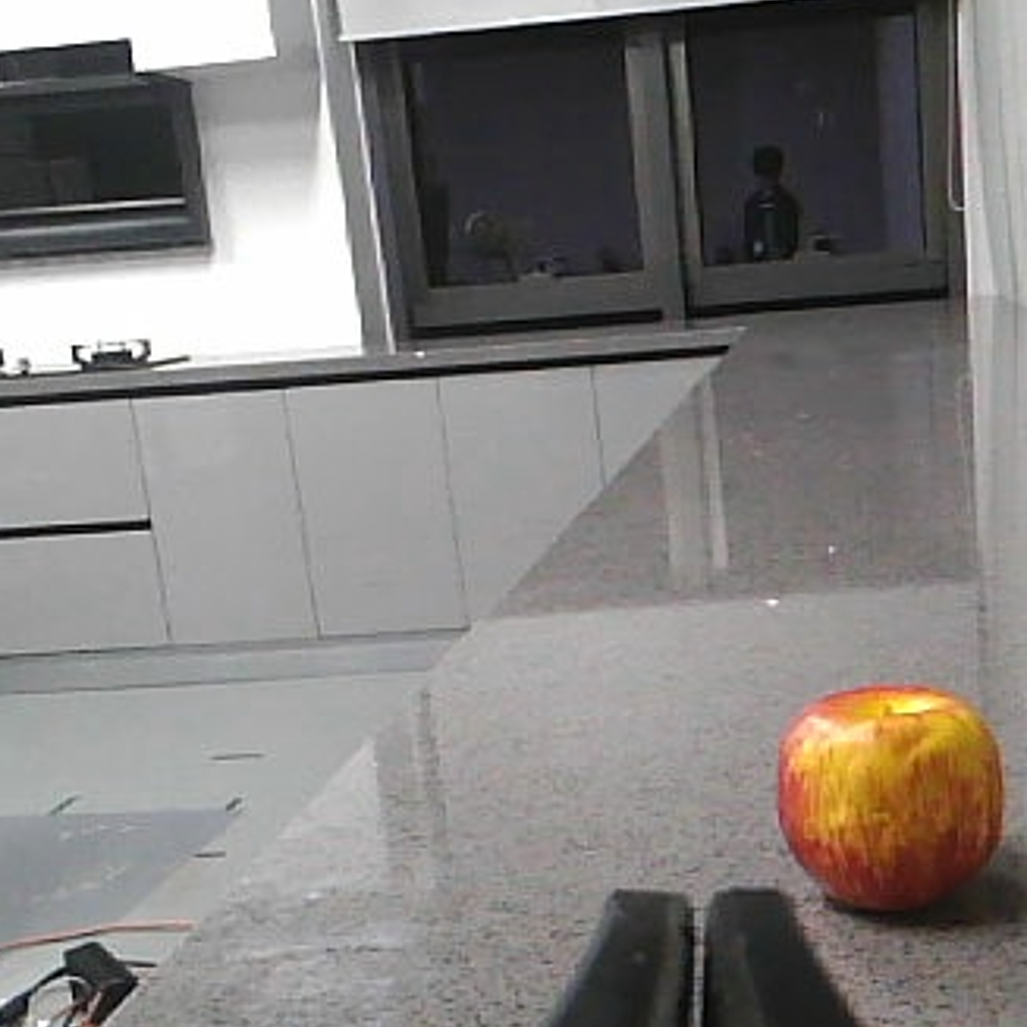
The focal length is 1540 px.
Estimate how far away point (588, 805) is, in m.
0.614
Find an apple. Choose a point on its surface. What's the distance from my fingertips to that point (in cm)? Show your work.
Where the fingertips would meet: pixel (700, 1002), depth ~ 12.0 cm
Apple: pixel (887, 767), depth ~ 46.8 cm
Forward = object depth - fingertip depth = 46.8 - 12.0 = 34.8 cm
Right of the fingertips ~ 5.7 cm
Down from the fingertips ~ 1.6 cm
Total distance = sqrt(forward**2 + right**2 + down**2) = sqrt(34.8**2 + 5.7**2 + 1.6**2) = 35.3 cm
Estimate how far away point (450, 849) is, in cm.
58.2
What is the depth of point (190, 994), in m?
0.479
